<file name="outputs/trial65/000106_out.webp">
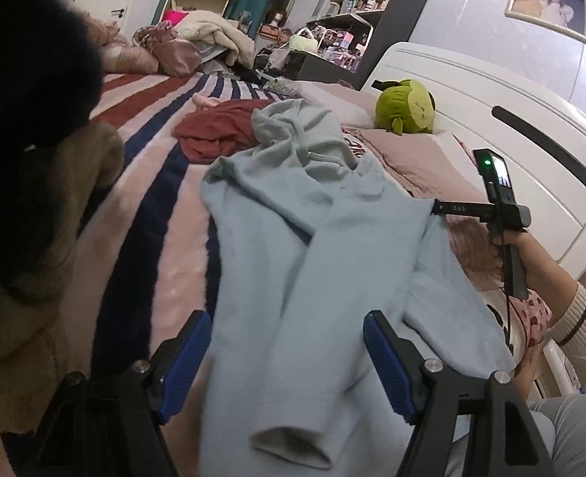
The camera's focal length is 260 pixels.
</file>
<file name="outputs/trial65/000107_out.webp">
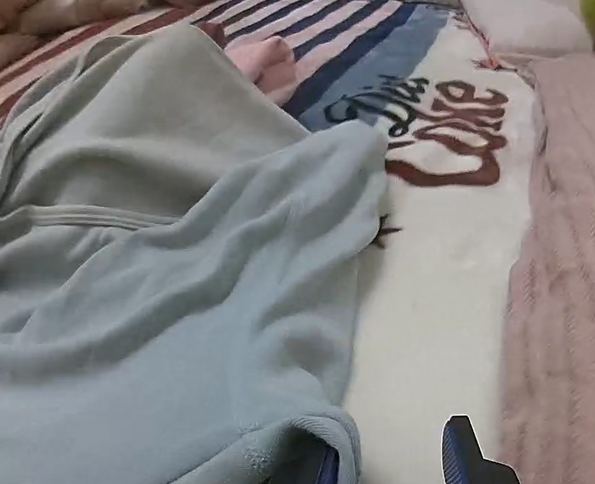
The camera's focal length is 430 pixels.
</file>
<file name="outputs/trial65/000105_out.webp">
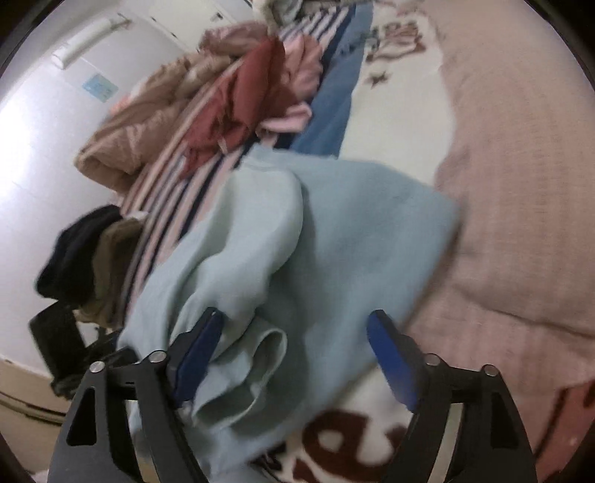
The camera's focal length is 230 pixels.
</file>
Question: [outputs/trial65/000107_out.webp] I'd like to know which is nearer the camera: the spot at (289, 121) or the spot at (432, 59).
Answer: The spot at (289, 121)

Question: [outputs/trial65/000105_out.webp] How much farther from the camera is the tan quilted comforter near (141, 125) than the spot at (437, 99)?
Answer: Approx. 464 mm

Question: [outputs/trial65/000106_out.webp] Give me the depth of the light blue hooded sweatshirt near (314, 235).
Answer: Approx. 237 mm

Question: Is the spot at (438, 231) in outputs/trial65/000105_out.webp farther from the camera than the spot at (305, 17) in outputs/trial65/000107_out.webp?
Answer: No

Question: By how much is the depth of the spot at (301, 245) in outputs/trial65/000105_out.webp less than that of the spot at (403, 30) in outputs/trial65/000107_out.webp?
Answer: 479 mm

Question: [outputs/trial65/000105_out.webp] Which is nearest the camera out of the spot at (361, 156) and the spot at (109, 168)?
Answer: The spot at (361, 156)

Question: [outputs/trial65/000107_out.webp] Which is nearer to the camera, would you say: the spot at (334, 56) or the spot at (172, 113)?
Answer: The spot at (172, 113)

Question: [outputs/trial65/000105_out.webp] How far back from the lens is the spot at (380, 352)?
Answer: Approx. 88 mm

